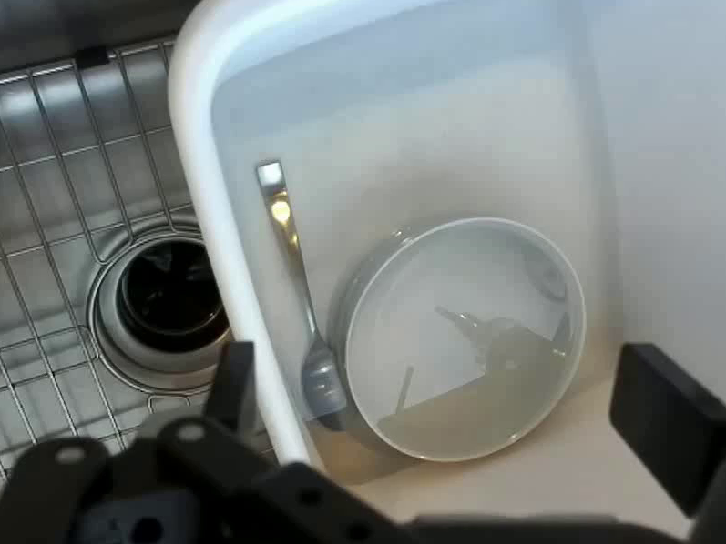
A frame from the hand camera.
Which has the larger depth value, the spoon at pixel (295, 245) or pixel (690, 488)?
spoon at pixel (295, 245)
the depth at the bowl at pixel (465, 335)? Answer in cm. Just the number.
49.0
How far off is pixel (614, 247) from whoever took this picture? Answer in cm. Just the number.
52.3
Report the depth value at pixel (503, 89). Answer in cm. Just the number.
47.2
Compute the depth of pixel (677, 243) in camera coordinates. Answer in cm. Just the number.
47.5
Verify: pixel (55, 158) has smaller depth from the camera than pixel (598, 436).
Yes
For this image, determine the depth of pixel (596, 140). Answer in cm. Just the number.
49.8
